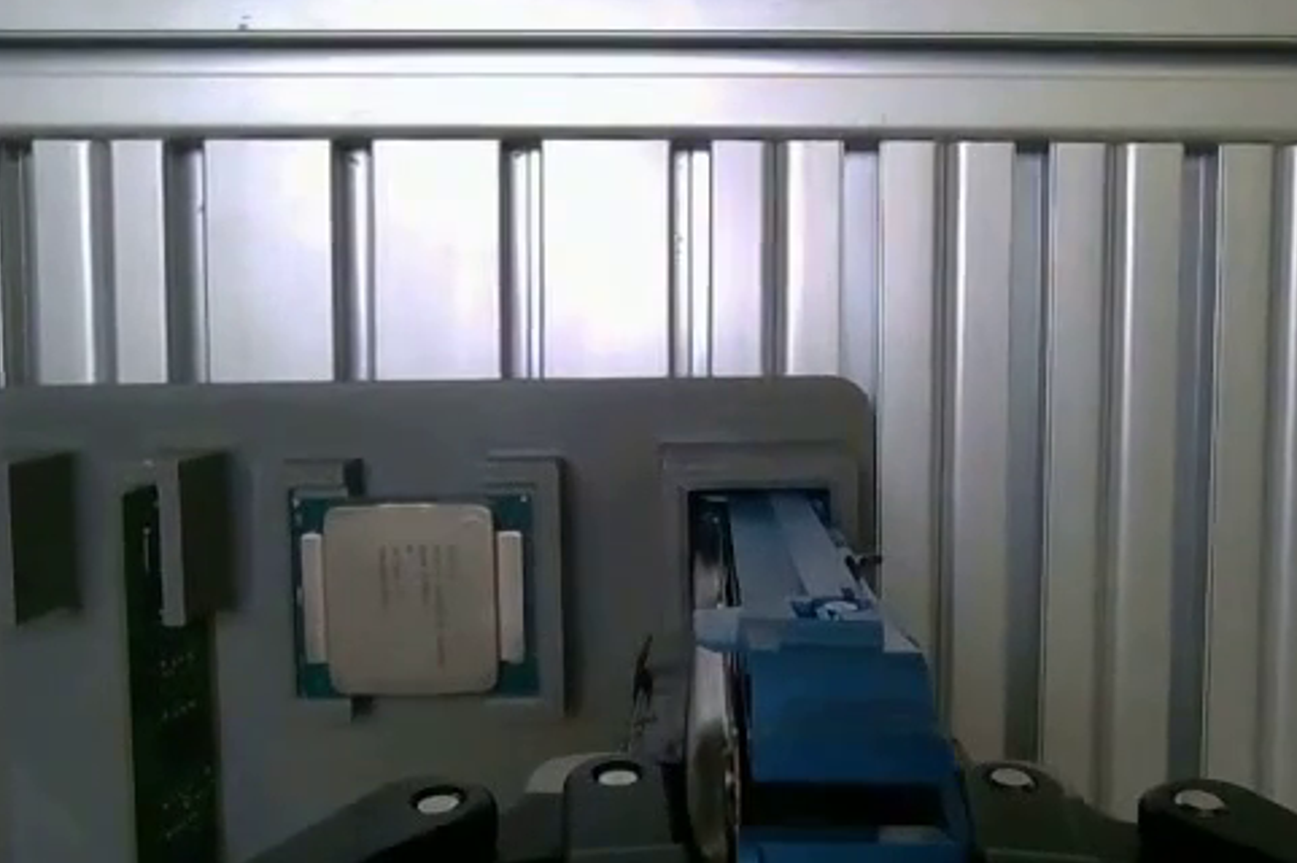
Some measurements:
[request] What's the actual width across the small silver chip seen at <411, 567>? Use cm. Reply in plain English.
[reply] For the small silver chip seen at <411, 567>, the width is 3.7 centimeters.
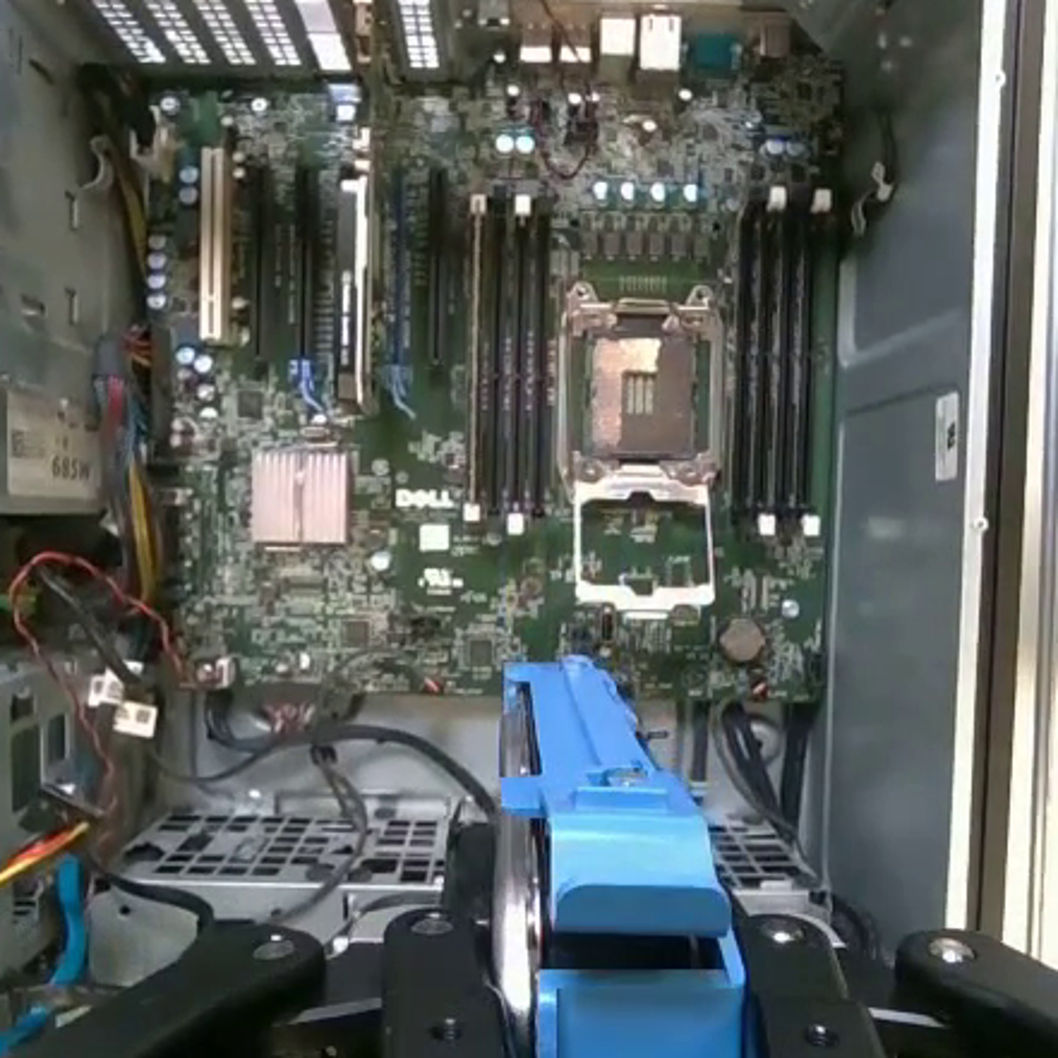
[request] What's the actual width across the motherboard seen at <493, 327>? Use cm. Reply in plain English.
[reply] For the motherboard seen at <493, 327>, the width is 31.5 centimeters.
